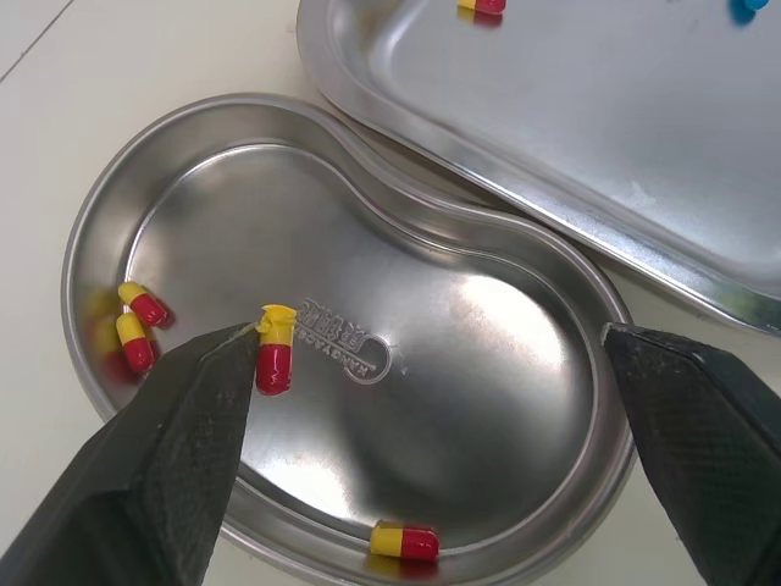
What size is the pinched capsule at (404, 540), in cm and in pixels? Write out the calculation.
Actual size ≈ 1.9 cm
Edge pixels: (371, 536), (438, 546)
Apparent size = √((438 − 371)² + (546 − 536)²) = 68 px
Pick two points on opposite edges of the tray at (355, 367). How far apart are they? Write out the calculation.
Actual size ≈ 17.3 cm
Edge pixels: (76, 221), (610, 502)
Apparent size = √((610 − 76)² + (502 − 221)²) = 603 px
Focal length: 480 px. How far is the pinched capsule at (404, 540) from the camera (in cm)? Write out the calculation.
Distance = focal length × actual size ÷ apparent size = 480 × 1.9 ÷ 68 = 13.4 cm
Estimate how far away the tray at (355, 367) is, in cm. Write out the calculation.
Distance = focal length × actual size ÷ apparent size = 480 × 17.3 ÷ 603 = 13.8 cm
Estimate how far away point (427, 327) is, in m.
0.158
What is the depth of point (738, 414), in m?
0.063
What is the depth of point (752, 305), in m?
0.126
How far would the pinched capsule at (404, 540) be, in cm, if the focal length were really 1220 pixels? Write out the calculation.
Distance = focal length × actual size ÷ apparent size = 1220 × 1.9 ÷ 68 = 34.1 cm
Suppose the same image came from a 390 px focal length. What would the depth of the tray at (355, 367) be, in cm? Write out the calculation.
Distance = focal length × actual size ÷ apparent size = 390 × 17.3 ÷ 603 = 11.2 cm
